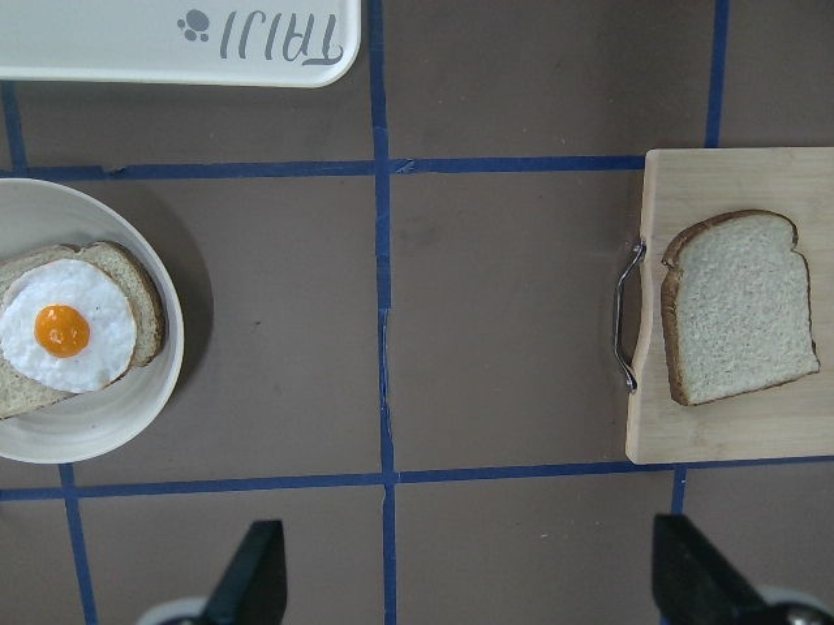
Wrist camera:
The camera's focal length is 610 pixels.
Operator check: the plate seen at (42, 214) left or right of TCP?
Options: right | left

left

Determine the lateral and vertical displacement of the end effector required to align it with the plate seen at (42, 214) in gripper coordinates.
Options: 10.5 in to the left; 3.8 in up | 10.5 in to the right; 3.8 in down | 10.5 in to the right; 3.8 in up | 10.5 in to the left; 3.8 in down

10.5 in to the left; 3.8 in up

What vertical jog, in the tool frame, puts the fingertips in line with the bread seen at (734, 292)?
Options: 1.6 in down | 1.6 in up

1.6 in up

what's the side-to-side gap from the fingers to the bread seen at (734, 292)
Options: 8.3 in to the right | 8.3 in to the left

8.3 in to the right

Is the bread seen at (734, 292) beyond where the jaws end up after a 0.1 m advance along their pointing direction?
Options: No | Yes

Yes

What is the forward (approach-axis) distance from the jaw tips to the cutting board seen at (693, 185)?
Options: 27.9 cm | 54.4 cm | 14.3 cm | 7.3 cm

27.9 cm

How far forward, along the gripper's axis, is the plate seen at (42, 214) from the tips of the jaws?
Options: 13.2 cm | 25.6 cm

25.6 cm

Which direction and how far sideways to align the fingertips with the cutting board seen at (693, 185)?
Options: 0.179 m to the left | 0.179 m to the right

0.179 m to the right

